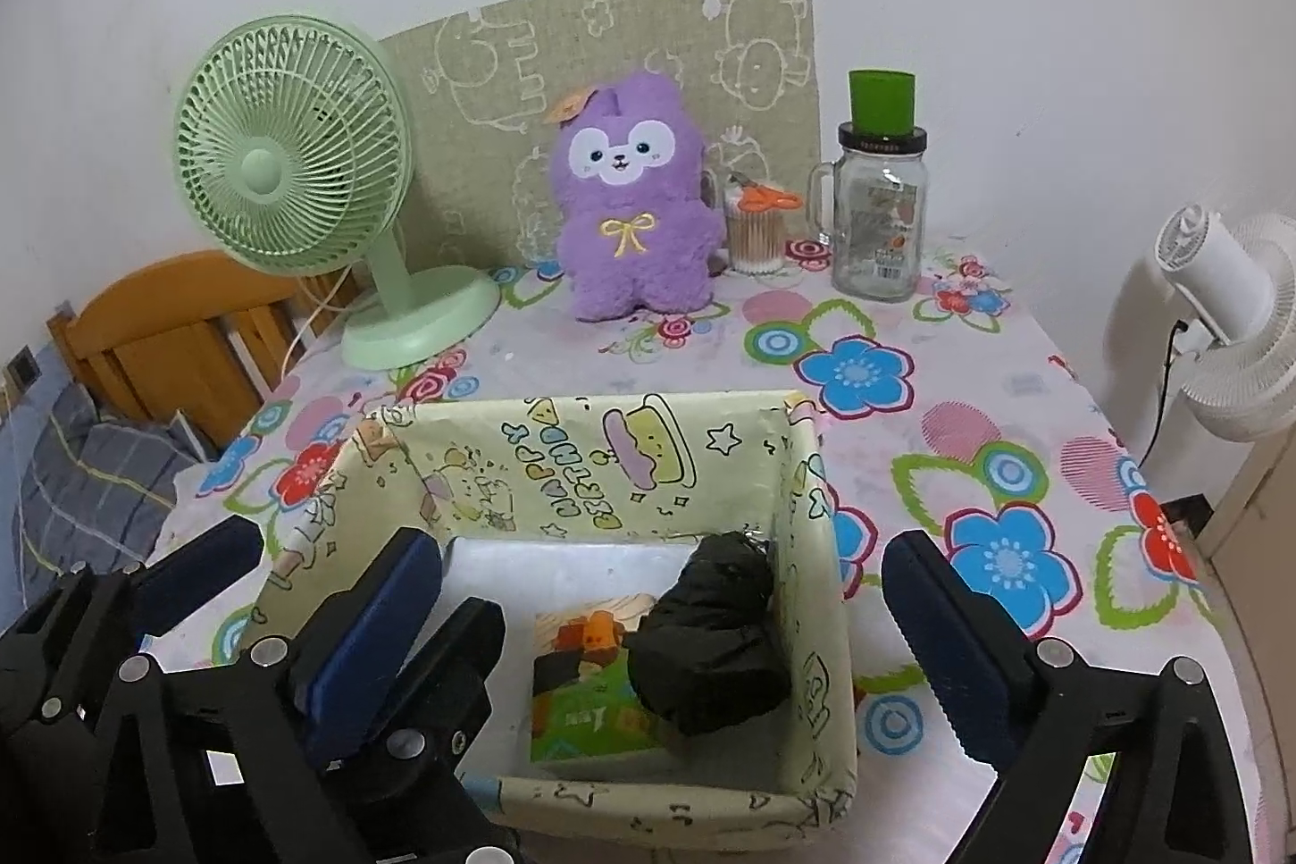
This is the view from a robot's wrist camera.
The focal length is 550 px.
Given the green lid and the purple plush, the object that is smaller in reality is the green lid.
Compared with the purple plush, the green desk fan sits to the left in the photo.
In image terms, the vertical direction the green lid must move to reach the purple plush is down.
The green lid sits, compared with the green desk fan, to the right in the photo.
the purple plush is the destination; in depth from the camera, the green desk fan goes farther
